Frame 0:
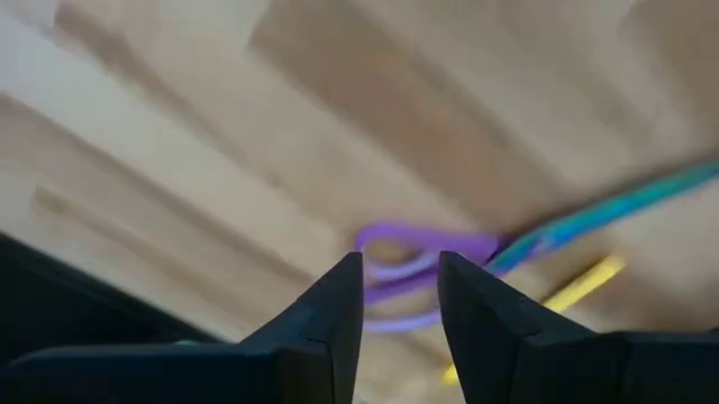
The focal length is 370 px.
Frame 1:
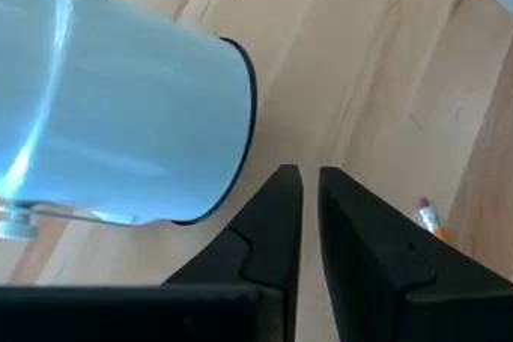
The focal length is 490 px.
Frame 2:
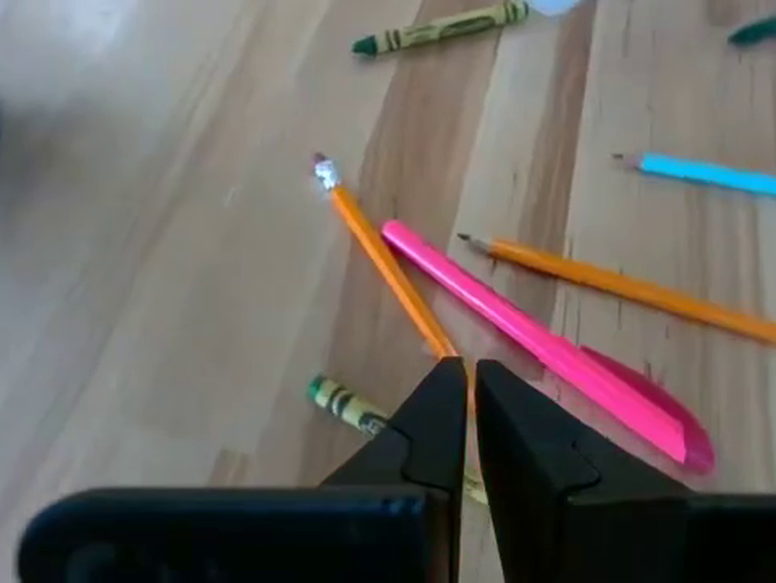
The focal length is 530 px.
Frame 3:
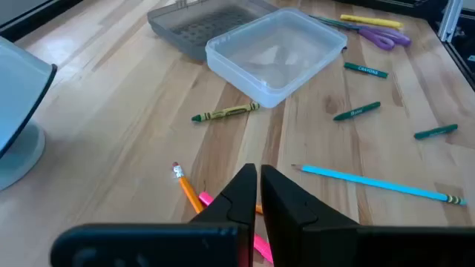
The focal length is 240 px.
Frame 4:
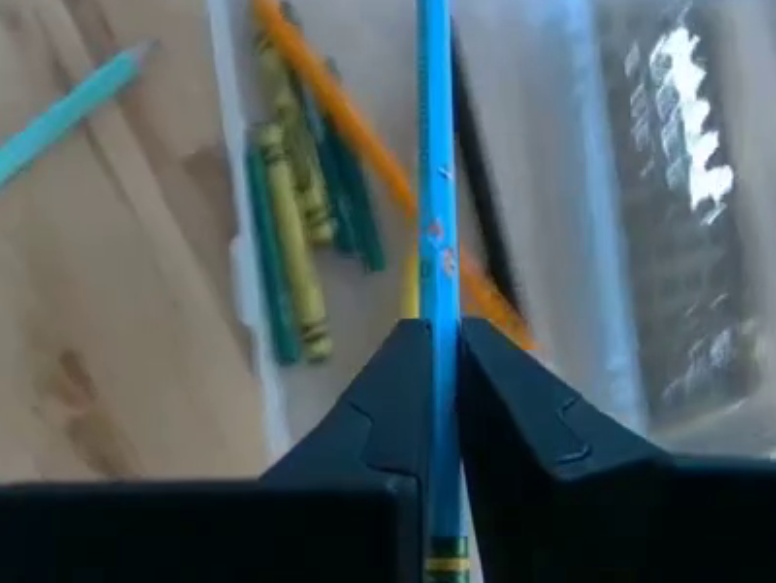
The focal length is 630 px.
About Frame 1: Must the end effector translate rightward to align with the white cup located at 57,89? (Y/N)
N.
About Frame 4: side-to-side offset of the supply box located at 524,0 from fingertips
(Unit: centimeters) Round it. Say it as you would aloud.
Right five centimetres.
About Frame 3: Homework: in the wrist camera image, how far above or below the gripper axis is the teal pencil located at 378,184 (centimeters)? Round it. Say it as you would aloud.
Down eight centimetres.
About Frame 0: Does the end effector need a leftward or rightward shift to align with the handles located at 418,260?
Right.
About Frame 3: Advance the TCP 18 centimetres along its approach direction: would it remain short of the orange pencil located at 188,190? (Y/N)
N.
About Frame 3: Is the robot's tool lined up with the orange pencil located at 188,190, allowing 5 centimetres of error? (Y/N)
N.
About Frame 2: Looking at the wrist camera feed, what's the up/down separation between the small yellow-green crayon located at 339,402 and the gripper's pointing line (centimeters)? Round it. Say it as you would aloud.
Down four centimetres.
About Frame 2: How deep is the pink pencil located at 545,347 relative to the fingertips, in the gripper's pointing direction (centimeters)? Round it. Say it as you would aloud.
Seven centimetres.
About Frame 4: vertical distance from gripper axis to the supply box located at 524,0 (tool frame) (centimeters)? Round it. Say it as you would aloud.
Up five centimetres.
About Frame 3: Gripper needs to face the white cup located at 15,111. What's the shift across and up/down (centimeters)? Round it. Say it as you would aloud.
Left seventeen centimetres, up one centimetre.
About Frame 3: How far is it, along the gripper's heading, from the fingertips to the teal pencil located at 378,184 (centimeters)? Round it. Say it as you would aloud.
Thirteen centimetres.
